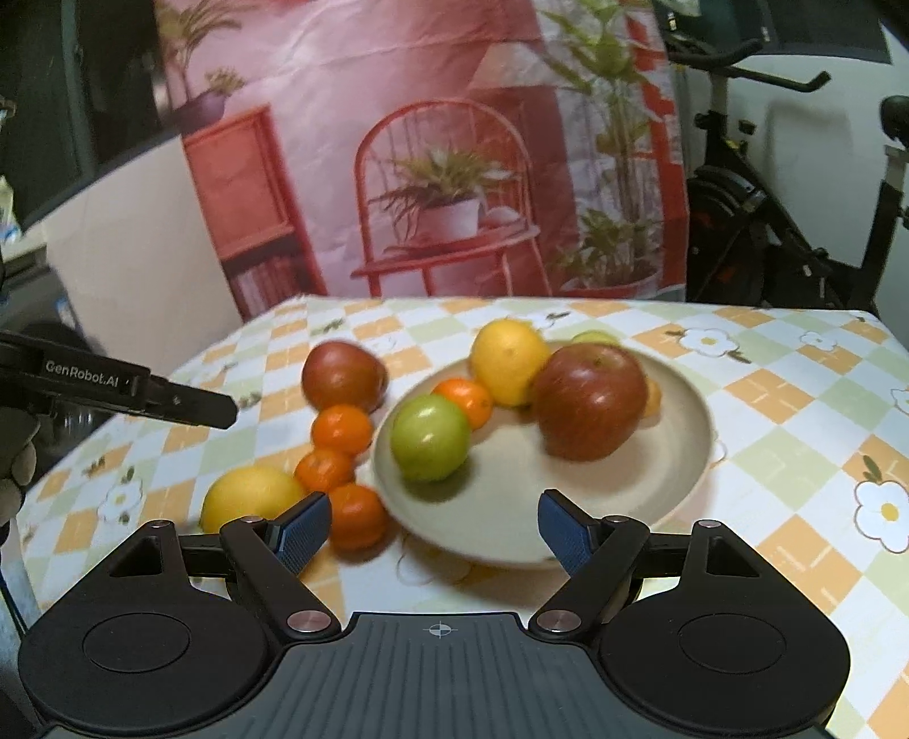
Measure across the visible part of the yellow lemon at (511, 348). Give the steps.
Physical size ≈ 5.4 cm
Edges: (489, 394), (525, 321)
Apparent size = √((525 - 489)² + (394 - 321)²) = 81 px
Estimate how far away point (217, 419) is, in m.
0.207
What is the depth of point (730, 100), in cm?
89.7
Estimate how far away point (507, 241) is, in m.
0.955
